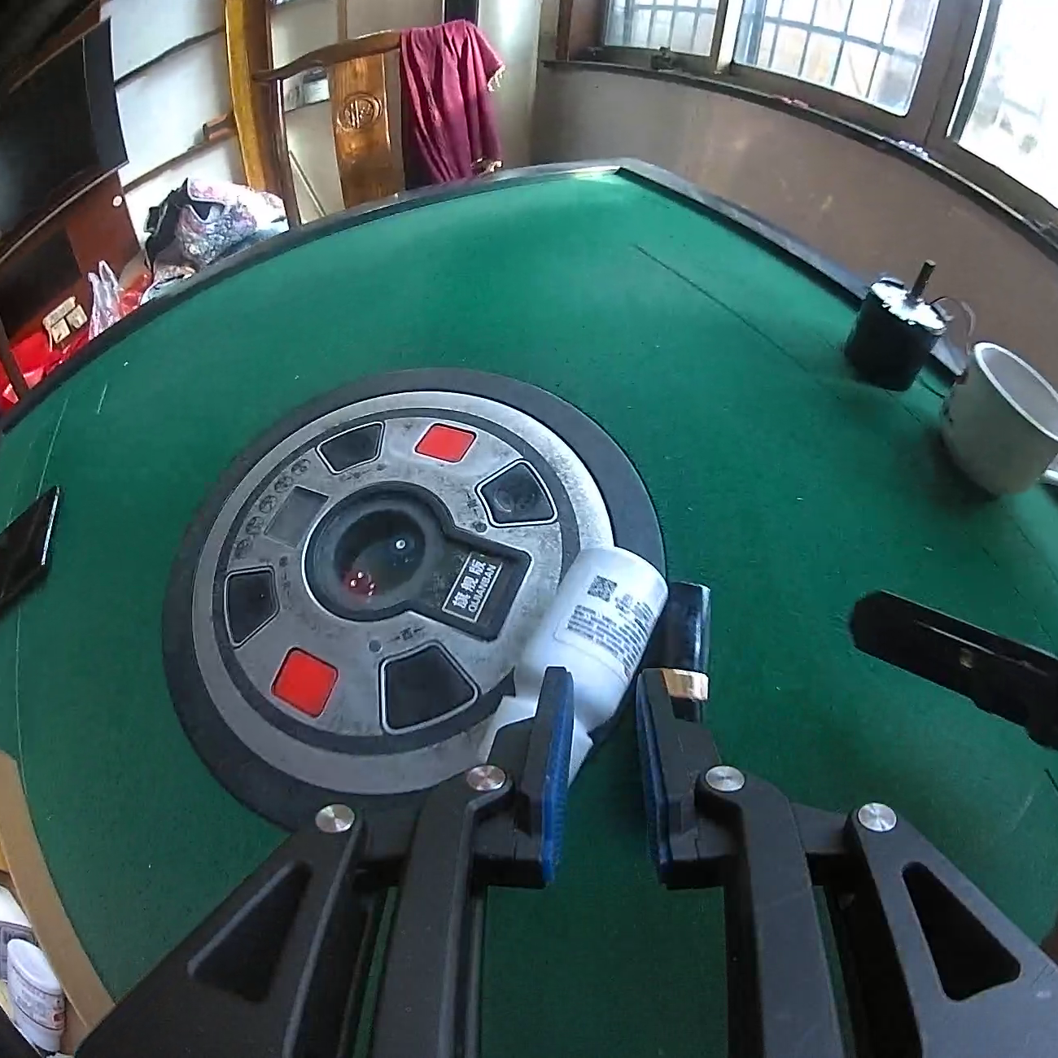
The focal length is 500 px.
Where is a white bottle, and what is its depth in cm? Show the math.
Location: (596, 626)
Edges: (528, 641), (626, 689)
Apparent span = sqrt((626 - 528)^2 + (689 - 641)^2) = 109 px
Physical span: about 3.3 cm
Depth = focal length * physical span / apparent span = 500 * 3.3 / 109 = 15.1 cm
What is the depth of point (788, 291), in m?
0.34
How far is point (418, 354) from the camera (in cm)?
26.0
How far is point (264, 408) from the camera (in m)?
0.23
